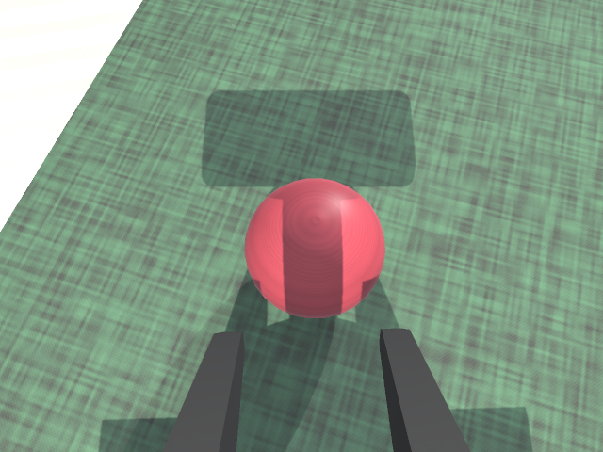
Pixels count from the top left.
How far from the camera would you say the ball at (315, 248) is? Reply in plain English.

12 cm from the camera.

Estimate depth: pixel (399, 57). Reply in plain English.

It's about 20 cm away.

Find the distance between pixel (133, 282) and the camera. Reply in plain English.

Somewhere near 16 cm.

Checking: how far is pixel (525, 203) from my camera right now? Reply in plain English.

About 17 cm from the camera.

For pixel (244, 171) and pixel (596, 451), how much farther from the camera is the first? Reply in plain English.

4 cm more distance.

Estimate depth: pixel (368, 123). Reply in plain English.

Pixel (368, 123) sits about 19 cm away.

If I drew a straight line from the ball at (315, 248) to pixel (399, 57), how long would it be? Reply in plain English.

About 11 cm.

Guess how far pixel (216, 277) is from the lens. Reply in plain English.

That's 16 cm.

